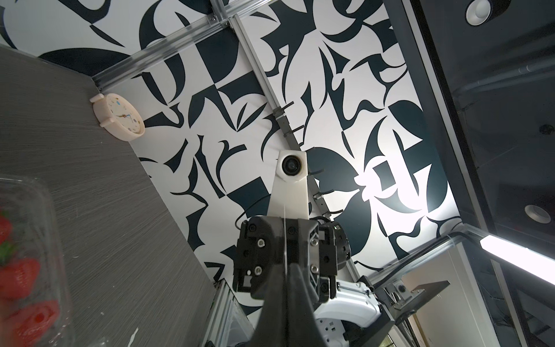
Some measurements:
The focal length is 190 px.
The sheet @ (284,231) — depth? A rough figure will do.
182 millimetres, roughly.
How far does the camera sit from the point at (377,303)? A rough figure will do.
It's 376 millimetres away.
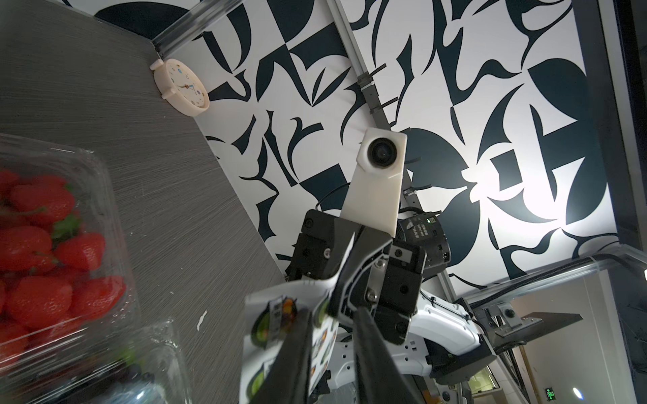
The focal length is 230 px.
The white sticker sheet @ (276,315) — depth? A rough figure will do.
83 millimetres, roughly.
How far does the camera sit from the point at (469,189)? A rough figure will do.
It's 631 millimetres away.
